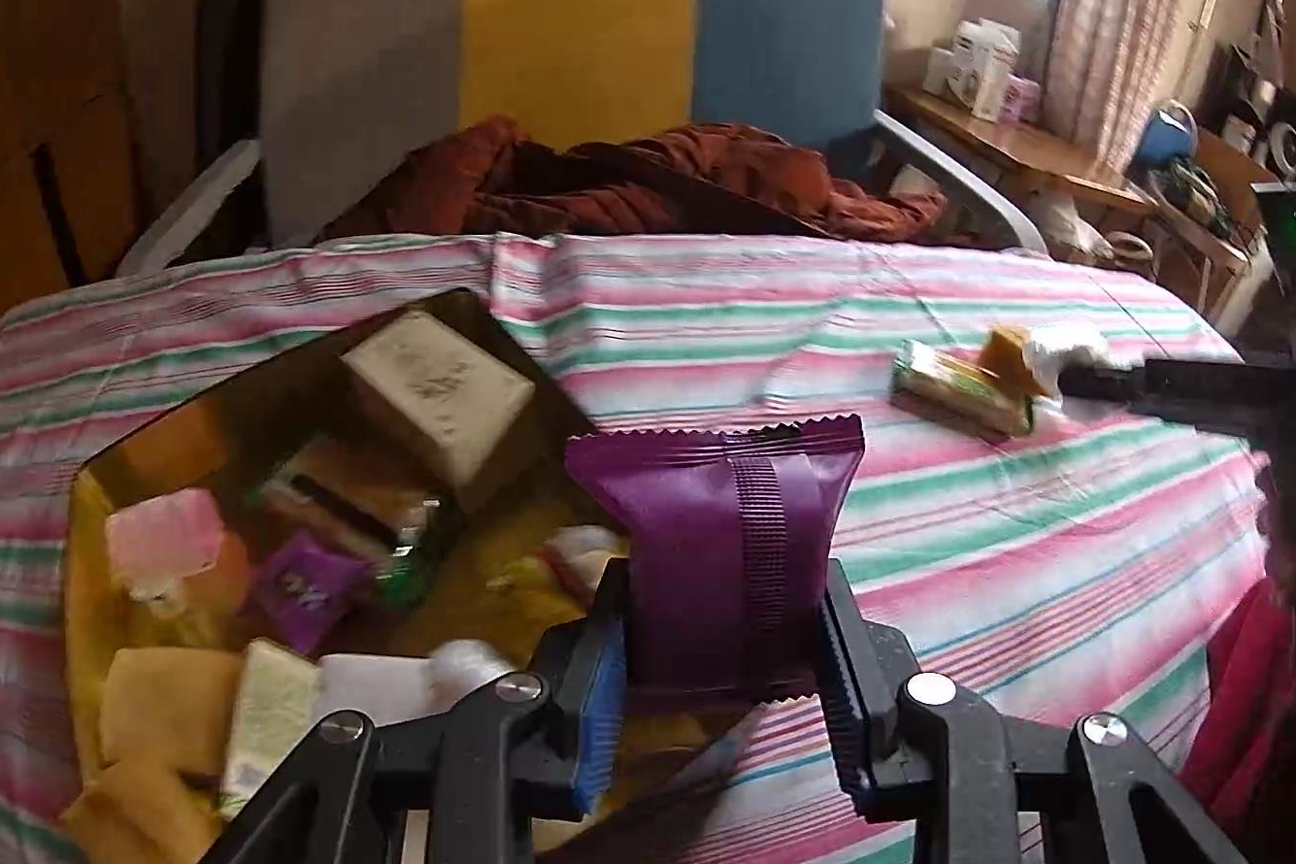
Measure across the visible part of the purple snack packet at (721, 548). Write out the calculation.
Actual span ≈ 5.1 cm
Edges: (713, 432), (731, 693)
Span in the image = √((731 - 713)² + (693 - 432)²) = 262 px
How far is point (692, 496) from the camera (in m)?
0.106
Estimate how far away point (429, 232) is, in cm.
52.8
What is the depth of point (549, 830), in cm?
14.7
